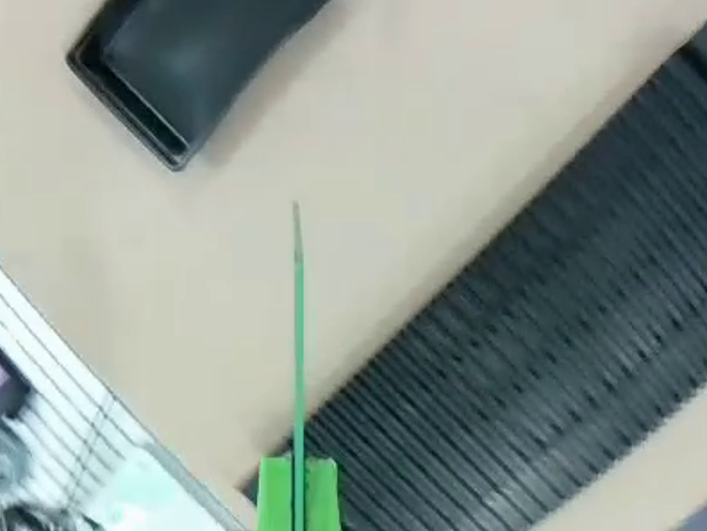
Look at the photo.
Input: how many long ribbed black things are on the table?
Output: there is one long ribbed black thing.
Input: What's the range from the camera to the surface at column 184, row 65? (Unit: cm)
Output: 46.3
Input: Find the real distance, not the image one, between the surface at column 263, row 193 and the surface at column 184, row 65. (Unit: cm)
Output: 11.9
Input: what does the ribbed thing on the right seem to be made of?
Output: black plastic, by the look of it
Input: So how far away from us is the spot near column 575, row 363 in this picture? (Unit: cm)
Output: 41.6
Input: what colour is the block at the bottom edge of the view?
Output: bright green
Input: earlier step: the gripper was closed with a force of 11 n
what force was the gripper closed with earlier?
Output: 11 n
